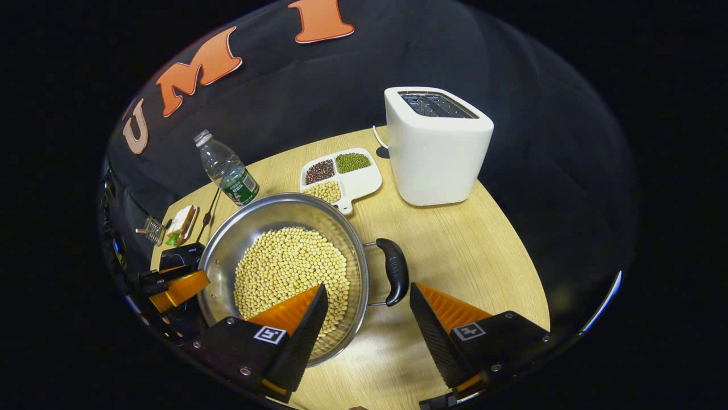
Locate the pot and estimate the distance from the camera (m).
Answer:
[267, 217], 0.245 m

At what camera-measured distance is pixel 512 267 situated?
0.529 feet

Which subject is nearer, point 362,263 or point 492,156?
point 362,263

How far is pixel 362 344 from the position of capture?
145mm

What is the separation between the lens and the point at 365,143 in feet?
1.311

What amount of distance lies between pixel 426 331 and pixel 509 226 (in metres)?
0.209

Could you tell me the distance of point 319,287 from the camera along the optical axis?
0.430ft

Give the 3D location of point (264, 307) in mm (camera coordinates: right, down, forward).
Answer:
(-131, 145, 177)

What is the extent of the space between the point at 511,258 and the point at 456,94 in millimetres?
539

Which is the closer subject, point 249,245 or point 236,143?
point 249,245

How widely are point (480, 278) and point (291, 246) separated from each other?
252mm

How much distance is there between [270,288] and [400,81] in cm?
59.8

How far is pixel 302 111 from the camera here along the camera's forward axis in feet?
1.395

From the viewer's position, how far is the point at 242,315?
0.171 m

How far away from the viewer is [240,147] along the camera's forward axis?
45.8 centimetres

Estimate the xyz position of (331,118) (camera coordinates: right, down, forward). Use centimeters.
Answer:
(-10.0, -29.9, 46.4)

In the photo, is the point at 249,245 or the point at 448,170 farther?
the point at 249,245

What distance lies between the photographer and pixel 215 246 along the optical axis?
204 millimetres
